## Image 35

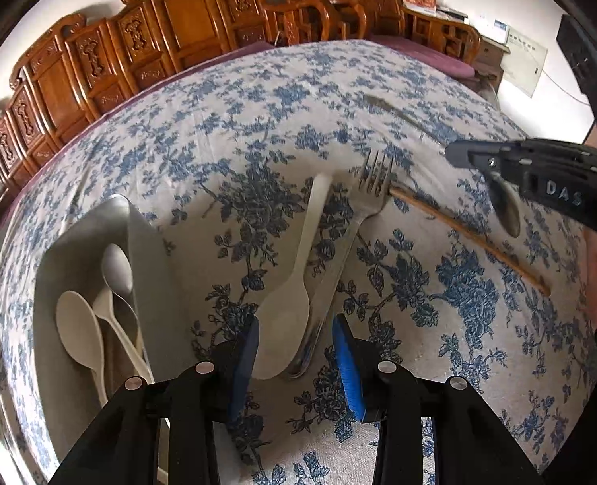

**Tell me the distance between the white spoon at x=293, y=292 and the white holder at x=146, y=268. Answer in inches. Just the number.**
3.6

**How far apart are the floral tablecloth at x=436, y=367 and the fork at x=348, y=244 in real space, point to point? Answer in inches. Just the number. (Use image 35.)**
4.0

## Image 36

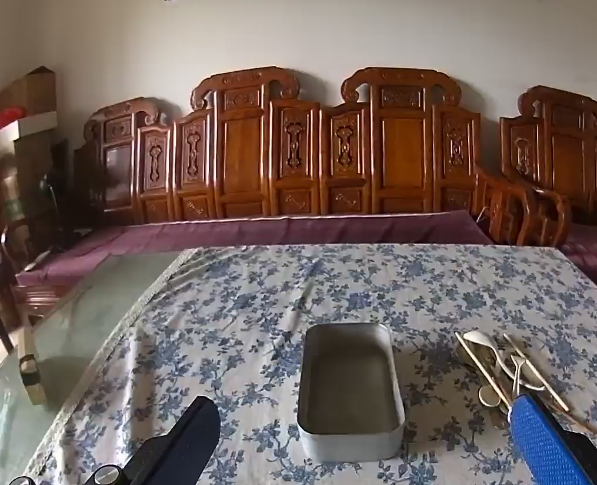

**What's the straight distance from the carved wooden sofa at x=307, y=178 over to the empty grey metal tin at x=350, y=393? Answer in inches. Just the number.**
47.7

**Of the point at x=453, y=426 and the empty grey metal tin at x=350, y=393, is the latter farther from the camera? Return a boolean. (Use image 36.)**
True

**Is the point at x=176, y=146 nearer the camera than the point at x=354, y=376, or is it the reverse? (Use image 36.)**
point at x=354, y=376

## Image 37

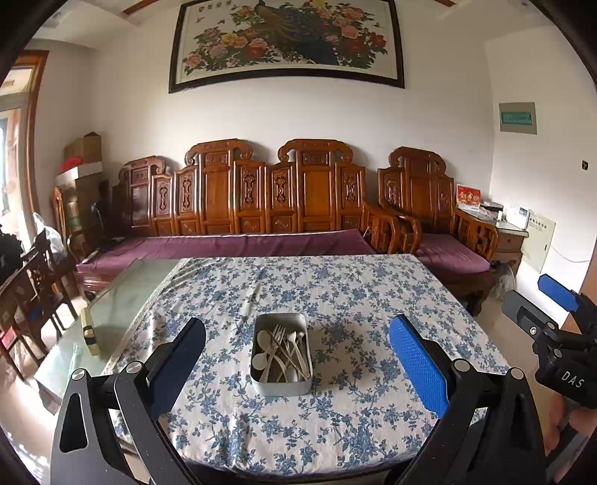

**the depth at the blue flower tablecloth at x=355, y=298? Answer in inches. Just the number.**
27.6

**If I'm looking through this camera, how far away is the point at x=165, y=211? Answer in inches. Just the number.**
60.7

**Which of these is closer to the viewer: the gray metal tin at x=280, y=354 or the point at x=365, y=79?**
gray metal tin at x=280, y=354

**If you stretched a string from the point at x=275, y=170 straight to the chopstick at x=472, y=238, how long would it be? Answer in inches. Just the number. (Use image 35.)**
6.9

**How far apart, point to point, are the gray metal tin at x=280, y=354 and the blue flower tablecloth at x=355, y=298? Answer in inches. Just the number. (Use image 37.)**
12.5

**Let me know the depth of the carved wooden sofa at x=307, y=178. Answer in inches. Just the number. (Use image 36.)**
61.7

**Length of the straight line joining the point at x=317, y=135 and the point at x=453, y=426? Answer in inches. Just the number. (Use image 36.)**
53.5

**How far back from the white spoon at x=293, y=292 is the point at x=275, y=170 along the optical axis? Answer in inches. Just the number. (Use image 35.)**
2.3

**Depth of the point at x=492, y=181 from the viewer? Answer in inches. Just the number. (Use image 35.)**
4.7

